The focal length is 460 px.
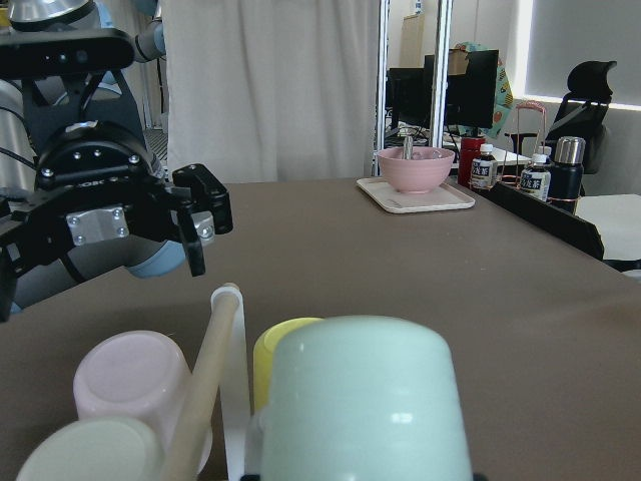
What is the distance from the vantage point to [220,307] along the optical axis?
0.254m

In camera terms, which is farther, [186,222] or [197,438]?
[186,222]

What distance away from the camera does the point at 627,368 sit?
49.6 cm

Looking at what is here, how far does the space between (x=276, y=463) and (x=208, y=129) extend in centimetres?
182.5

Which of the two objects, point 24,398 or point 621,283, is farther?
point 621,283

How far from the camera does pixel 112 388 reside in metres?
0.269

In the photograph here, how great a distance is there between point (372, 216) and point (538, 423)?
64.0 cm

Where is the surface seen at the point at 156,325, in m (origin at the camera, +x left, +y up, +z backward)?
(0.215, -0.112, -0.603)

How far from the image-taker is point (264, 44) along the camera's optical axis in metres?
1.757

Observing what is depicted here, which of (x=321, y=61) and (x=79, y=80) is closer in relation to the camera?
(x=79, y=80)

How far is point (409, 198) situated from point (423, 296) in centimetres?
50.2

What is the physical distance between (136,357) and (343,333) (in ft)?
0.677

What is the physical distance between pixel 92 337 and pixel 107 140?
0.387 metres

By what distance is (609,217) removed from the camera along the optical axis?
1276mm

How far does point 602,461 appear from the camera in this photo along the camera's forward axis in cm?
38.0

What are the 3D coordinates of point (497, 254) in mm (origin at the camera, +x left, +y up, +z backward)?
(-303, -26, -801)

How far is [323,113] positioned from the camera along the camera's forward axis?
1.867 metres

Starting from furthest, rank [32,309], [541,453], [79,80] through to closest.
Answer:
[32,309], [541,453], [79,80]

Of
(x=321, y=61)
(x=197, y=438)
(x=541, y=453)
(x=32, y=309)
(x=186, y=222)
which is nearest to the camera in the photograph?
(x=197, y=438)

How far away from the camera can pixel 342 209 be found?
1.073 m

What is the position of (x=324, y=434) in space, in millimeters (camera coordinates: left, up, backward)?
(-1, -48, -115)

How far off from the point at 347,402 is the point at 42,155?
0.246m

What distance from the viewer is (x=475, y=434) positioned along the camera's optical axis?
0.413 metres
